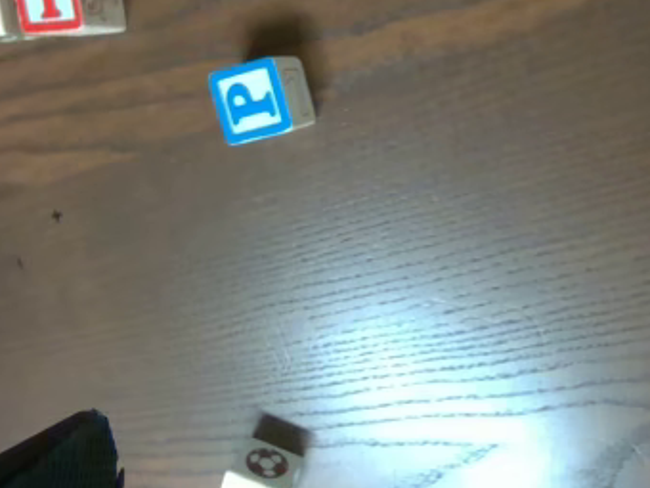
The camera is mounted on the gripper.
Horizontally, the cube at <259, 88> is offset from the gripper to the left.
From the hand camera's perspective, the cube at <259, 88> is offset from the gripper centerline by 20 millimeters up.
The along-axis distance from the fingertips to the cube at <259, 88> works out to 173 millimeters.
